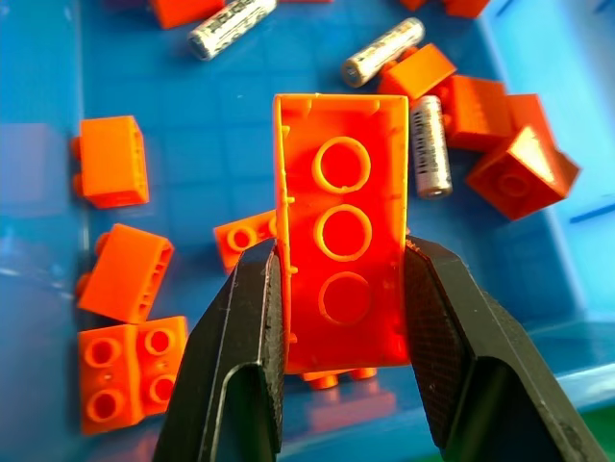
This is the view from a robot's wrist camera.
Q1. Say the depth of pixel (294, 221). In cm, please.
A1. 9.2 cm.

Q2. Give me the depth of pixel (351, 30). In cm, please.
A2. 19.1 cm.

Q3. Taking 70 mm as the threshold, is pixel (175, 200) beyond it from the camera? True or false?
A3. True.

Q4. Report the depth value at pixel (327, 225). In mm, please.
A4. 93 mm.

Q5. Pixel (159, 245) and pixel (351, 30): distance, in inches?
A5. 5.6 in.

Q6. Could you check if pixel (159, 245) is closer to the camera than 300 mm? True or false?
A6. True.

